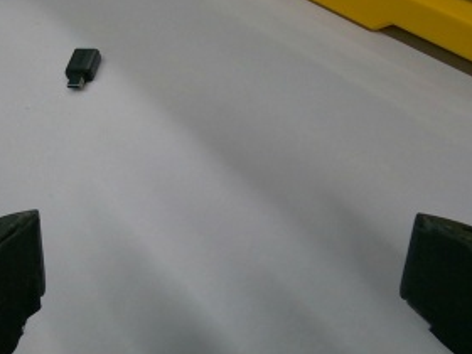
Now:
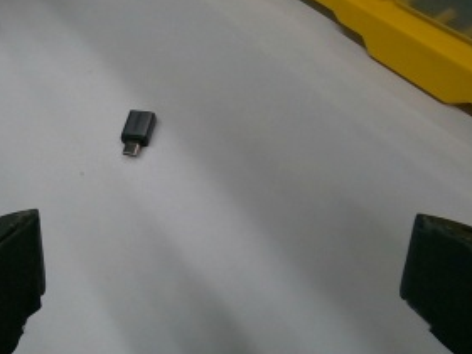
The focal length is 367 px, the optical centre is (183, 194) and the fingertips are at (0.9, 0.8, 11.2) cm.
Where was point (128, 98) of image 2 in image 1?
[73, 42]
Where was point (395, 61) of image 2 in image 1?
out of view
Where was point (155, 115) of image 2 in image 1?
[100, 53]
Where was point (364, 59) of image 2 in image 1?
out of view
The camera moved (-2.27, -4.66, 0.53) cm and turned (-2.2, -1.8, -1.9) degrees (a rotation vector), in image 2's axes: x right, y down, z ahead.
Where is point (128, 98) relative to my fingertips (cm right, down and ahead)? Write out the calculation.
In image 1: (73, 42)
Lens distortion: small
With the camera's turn undone = (73, 42) rotated by (2.2, 1.8, 1.9) degrees = (89, 23)
Disparity in y = 23 - 98 = -75 px
Pixels from centre = 23 - 194 = -171 px
Depth = (focal length × move down - pixels from centre × move ahead) / disparity = (367 × (-4.66) - (-171) × 0.53) / (-75) = (-1710.22 - (-90.63)) / (-75) = -1619.59 / (-75) = 21.6 cm
Right of the camera = (x - centre x) × depth / focal length = (128 - 183) × 21.6 / 367 = -3.2 cm
Down from the camera = (y - centre y) × depth / focal length = (98 - 194) × 21.6 / 367 = -5.7 cm
Offset = (right, down, depth) - fingertips = (-3.2, -5.7, 21.6) - (0.9, 0.8, 11.2) = (-4.1, -6.5, 10.4) cm
If I closed now, would that point be between the fingertips? no
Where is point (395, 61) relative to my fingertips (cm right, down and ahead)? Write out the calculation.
In image 1: out of view, so can't triangulate
Depth ≈ 19.5 cm
Right of the camera ≈ 11.4 cm
Down from the camera ≈ -7.2 cm
Offset = (right, down, depth) - fingertips = (11.4, -7.2, 19.5) - (0.9, 0.8, 11.2) = (10.5, -8.0, 8.3) cm
If I closed now, would that point be between the fingertips? no
